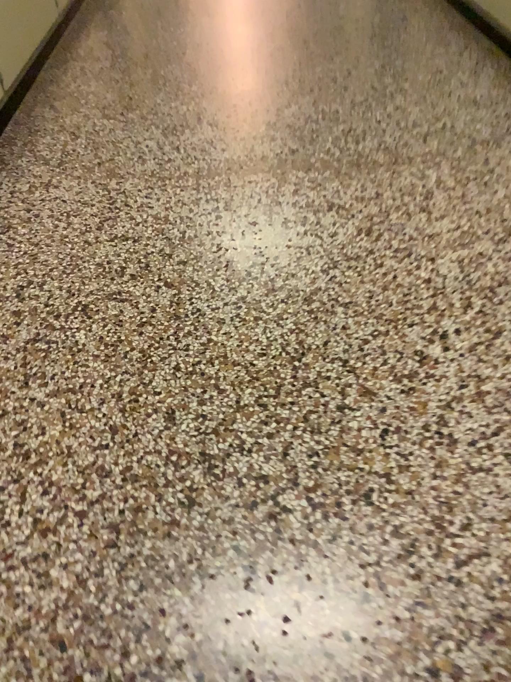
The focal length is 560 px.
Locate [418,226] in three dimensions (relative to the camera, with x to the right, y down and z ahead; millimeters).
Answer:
(594, -389, 2047)

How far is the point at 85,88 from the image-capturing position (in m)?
3.18

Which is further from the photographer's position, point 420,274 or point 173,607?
point 420,274

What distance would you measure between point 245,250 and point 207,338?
17.8 inches

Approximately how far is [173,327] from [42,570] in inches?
29.8

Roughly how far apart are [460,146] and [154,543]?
2129mm

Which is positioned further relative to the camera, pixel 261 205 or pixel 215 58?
pixel 215 58

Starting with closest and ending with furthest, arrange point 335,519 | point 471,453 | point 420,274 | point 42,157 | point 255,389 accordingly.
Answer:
point 335,519
point 471,453
point 255,389
point 420,274
point 42,157

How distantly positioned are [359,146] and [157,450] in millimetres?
1761

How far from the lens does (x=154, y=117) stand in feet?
9.38

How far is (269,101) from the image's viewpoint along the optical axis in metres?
2.97

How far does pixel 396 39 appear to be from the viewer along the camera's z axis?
3551 millimetres

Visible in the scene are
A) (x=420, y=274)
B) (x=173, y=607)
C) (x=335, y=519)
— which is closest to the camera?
(x=173, y=607)

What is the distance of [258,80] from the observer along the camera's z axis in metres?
3.20

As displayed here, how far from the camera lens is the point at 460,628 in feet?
3.53

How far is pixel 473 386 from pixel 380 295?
0.42 metres

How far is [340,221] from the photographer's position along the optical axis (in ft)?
6.88

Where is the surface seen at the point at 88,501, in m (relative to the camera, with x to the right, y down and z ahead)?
(-0.38, 0.38, 1.29)

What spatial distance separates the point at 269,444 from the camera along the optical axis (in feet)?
4.55

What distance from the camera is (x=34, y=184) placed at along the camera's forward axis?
7.82 ft

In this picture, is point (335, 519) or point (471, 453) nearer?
point (335, 519)

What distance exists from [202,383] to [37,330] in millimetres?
567

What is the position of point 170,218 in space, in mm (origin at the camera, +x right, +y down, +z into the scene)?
(-320, -438, 2145)
